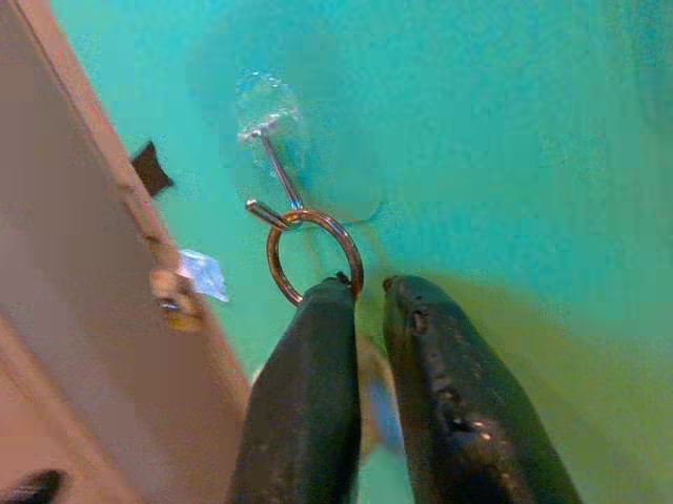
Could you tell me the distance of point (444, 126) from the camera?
0.080 metres

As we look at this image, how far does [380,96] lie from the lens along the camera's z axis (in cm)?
8.5

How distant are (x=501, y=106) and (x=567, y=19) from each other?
1.5cm

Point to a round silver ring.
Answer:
(312,257)

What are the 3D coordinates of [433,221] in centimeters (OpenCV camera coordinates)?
(2.1, -0.6, 9.1)

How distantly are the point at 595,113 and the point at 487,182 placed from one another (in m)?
0.021

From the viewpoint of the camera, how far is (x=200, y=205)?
148 mm

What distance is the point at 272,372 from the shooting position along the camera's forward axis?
66 millimetres

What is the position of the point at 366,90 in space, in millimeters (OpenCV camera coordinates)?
(6, -32, 86)

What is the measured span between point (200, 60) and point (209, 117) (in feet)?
0.049

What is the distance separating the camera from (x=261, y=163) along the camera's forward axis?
0.115 meters

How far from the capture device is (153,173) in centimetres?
16.2

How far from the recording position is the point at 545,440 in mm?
61

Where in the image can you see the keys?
[368,394]

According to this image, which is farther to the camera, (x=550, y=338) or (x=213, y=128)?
(x=213, y=128)

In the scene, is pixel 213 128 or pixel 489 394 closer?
pixel 489 394

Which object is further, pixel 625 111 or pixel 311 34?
pixel 311 34

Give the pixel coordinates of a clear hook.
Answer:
(271,158)

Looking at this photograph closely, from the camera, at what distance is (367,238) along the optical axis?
10.5cm
